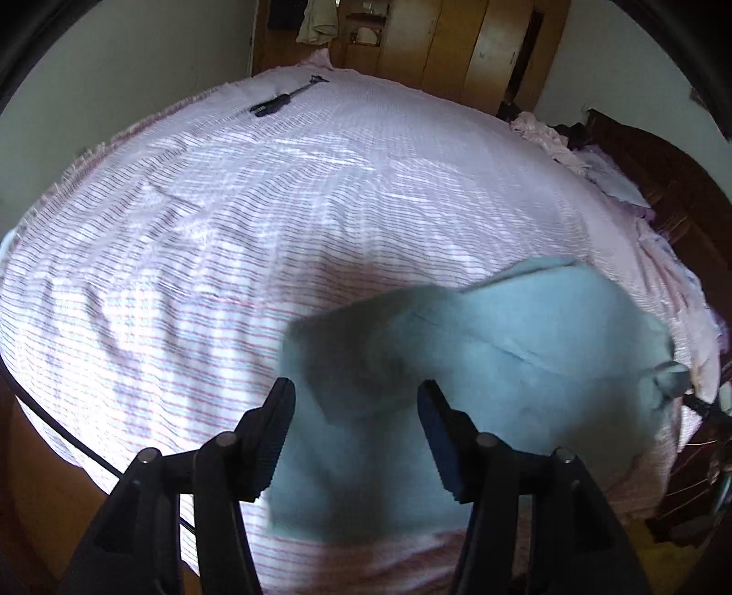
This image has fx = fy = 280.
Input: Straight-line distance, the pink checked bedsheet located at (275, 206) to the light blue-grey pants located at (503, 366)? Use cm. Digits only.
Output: 26.1
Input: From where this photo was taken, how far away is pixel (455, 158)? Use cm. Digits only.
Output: 47.4
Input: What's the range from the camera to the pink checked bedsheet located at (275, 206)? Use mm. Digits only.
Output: 267
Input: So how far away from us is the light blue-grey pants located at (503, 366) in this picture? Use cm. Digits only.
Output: 20.3
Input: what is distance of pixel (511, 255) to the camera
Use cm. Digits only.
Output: 30.6
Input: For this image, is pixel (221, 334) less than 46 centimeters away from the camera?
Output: yep
